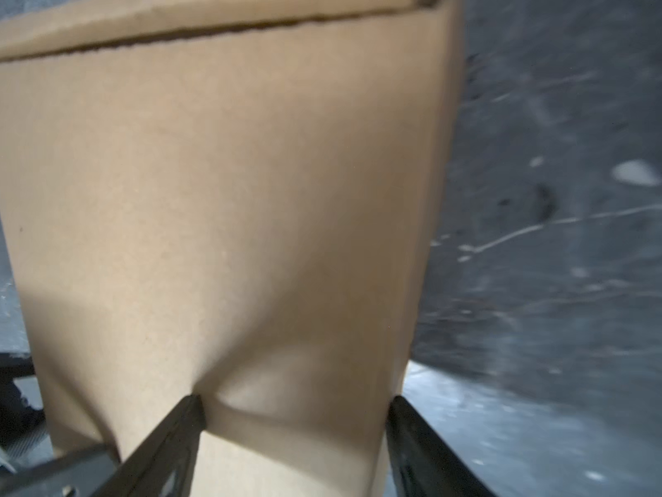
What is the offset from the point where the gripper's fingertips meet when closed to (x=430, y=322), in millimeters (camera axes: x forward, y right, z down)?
(17, 50, -25)

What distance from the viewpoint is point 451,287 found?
105 mm

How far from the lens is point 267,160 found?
64 millimetres

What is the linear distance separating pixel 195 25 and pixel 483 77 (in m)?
0.080

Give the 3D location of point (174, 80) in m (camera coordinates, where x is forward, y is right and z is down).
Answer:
(0.062, -0.038, -0.038)

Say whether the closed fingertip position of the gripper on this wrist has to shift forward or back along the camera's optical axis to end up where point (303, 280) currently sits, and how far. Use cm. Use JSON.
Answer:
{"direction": "back", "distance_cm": 2.2}

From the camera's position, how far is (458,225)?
0.328 feet

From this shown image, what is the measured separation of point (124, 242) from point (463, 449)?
14.3 centimetres

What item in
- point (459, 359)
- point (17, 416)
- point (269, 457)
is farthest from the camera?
point (17, 416)

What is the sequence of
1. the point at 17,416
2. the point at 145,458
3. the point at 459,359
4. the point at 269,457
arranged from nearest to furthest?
the point at 145,458 → the point at 269,457 → the point at 459,359 → the point at 17,416

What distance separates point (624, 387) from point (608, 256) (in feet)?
0.127

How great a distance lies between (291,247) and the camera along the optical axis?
69mm

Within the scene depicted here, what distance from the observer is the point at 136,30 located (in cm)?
6.0

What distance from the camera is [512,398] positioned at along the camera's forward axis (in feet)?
0.352

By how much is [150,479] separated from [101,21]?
0.101 meters

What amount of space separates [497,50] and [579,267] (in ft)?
0.210

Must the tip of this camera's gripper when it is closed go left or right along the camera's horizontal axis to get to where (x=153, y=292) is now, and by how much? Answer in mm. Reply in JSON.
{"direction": "left", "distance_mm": 43}

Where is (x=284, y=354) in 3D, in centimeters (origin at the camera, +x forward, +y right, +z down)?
(7.7, -1.4, 2.8)

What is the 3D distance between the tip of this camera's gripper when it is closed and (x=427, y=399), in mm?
57

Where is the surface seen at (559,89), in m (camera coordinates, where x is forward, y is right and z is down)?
(0.086, 0.061, -0.041)

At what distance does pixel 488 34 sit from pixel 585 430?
0.391ft

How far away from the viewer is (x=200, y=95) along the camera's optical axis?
62 mm

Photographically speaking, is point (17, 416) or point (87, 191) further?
point (17, 416)

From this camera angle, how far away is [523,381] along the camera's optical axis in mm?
105

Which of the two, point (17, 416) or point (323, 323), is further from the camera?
point (17, 416)

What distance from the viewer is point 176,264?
0.078 m
